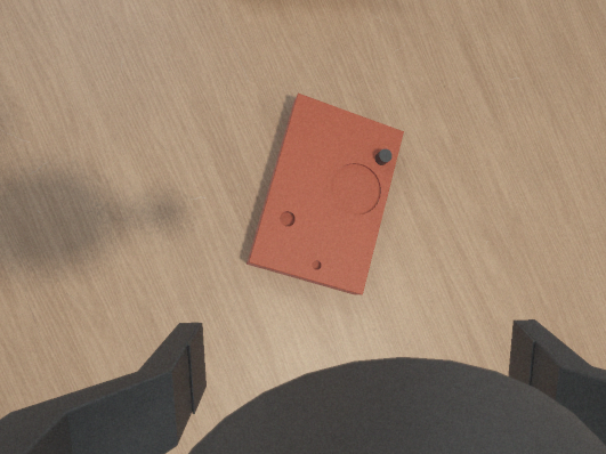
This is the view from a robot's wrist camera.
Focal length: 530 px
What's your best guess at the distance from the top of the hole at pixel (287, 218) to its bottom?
0.8 centimeters

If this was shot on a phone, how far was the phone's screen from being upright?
77°

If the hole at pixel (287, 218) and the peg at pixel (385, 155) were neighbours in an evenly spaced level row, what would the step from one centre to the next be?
11.0 centimeters

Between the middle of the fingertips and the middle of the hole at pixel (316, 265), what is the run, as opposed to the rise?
7.6 centimeters

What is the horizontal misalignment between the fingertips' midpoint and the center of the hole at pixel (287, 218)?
9.4 centimeters

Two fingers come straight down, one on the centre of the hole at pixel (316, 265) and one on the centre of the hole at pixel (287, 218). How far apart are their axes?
5.0 centimeters

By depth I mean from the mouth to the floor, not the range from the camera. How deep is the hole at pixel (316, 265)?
0.6 centimeters

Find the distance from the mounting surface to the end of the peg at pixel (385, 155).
1.3 centimeters

